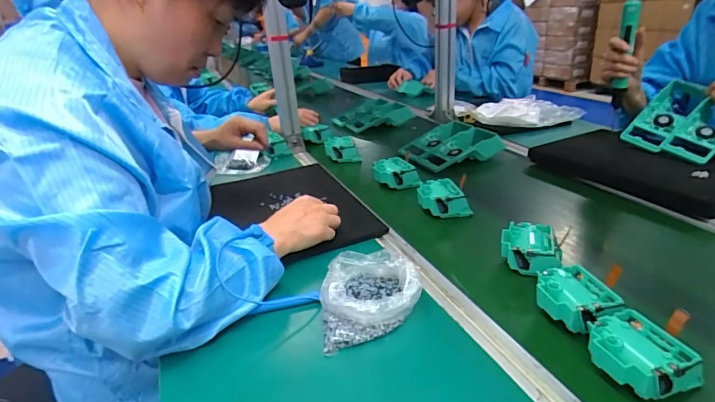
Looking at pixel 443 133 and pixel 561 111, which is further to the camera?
pixel 561 111

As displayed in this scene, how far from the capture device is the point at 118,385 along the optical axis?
0.53 meters

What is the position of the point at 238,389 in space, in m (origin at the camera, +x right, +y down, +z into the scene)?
(-0.114, 0.181, 0.420)

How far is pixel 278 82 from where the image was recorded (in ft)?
3.50

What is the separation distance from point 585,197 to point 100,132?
738 mm

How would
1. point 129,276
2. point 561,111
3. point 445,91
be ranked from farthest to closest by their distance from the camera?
point 445,91 > point 561,111 > point 129,276

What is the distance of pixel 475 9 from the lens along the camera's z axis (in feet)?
5.61

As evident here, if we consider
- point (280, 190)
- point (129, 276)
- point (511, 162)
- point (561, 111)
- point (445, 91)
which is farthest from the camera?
point (445, 91)

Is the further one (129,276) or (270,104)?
(270,104)

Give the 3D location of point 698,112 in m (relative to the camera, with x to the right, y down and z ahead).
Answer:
(0.687, -0.179, 0.858)

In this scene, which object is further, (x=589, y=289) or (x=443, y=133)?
(x=443, y=133)

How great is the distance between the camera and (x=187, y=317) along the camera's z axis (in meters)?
0.43

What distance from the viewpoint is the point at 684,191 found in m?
0.70

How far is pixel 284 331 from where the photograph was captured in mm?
488

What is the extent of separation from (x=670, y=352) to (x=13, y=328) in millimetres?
697

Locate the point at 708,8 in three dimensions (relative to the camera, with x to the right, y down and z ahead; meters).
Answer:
(0.833, -0.456, 1.015)

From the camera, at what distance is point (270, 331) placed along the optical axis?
48.9 cm

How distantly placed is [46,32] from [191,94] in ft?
3.37

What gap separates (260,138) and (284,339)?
0.42 meters

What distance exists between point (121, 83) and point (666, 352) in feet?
2.04

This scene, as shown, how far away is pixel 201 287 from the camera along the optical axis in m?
0.45

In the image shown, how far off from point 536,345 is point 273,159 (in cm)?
73.5

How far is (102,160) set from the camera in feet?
1.46
